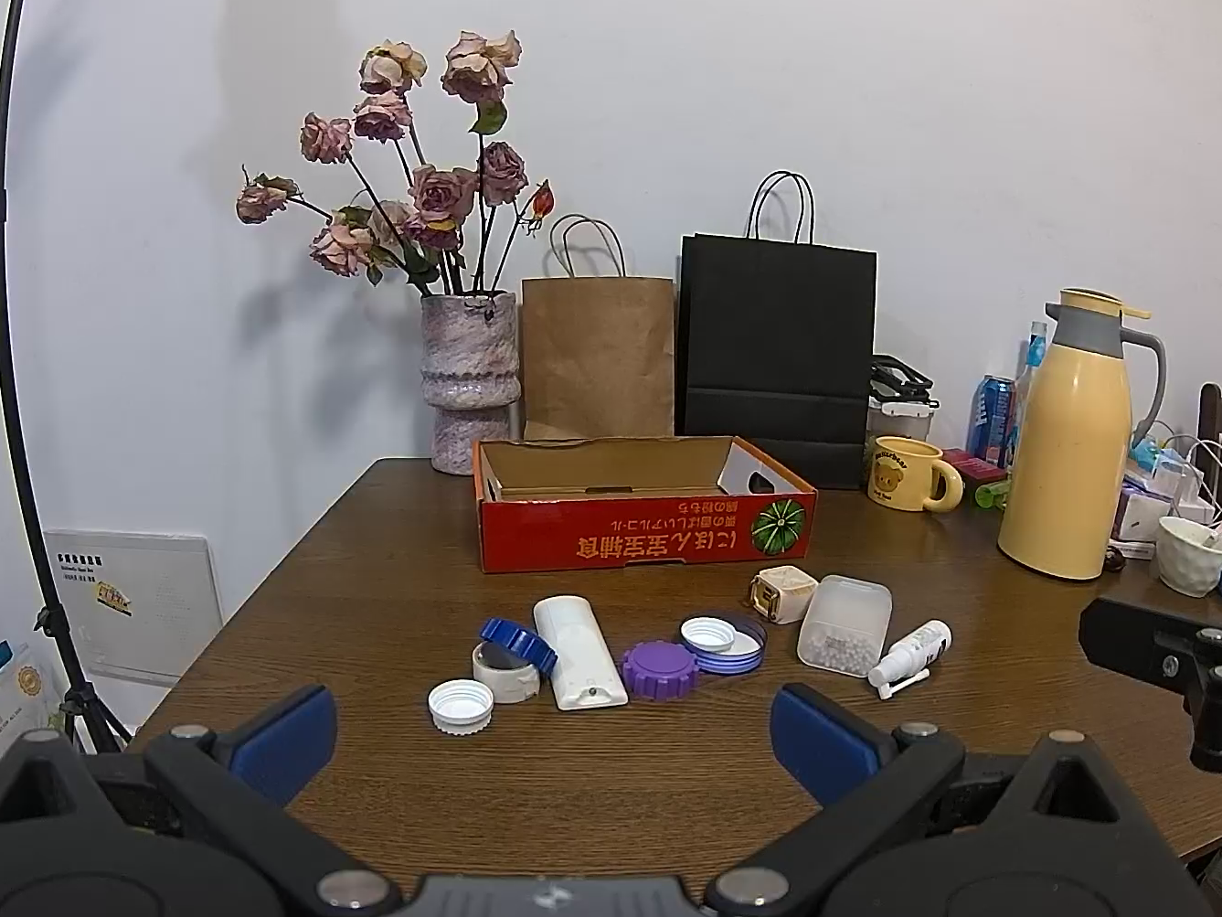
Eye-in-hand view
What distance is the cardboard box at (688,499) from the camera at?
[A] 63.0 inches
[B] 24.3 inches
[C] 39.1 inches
B
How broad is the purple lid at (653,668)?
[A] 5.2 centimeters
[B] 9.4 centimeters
A
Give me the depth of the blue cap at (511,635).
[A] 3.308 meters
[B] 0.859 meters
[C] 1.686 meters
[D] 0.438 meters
D
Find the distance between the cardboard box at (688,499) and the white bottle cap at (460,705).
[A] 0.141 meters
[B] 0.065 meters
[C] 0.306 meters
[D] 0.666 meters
C
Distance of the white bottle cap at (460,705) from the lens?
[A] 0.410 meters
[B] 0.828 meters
A
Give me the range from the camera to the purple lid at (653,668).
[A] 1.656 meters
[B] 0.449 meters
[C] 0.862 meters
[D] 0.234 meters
B
